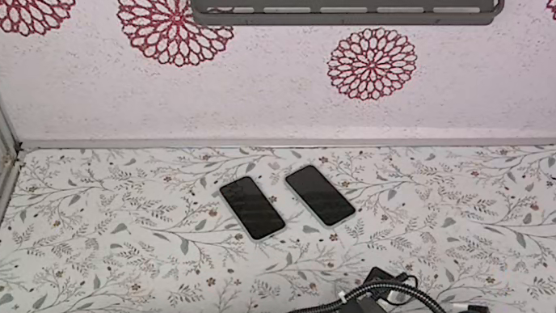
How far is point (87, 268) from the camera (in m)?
1.047
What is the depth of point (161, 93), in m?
1.183
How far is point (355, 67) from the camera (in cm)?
115.7
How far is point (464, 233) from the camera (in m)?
1.101
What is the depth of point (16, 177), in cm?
119.3
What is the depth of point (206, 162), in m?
1.206
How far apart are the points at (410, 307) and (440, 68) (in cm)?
46.9
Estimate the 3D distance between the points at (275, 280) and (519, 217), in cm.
47.8
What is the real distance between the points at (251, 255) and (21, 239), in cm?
41.7
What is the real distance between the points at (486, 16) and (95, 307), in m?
0.792
